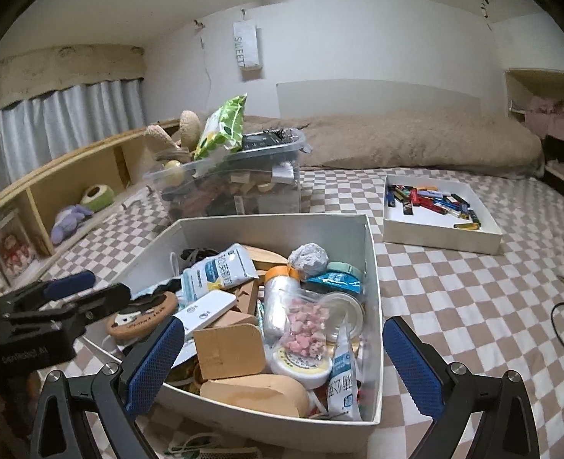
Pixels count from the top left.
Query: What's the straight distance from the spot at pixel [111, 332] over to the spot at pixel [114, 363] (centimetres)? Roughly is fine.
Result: ~18 centimetres
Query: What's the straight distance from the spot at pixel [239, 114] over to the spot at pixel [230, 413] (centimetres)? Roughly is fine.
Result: ~51 centimetres
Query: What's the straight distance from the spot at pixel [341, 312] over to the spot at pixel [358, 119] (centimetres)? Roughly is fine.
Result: ~98 centimetres
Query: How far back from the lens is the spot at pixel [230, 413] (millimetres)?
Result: ~110 millimetres
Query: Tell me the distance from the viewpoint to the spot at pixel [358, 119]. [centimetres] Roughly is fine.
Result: ~94 centimetres
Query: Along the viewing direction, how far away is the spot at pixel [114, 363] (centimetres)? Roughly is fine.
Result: ~6 centimetres
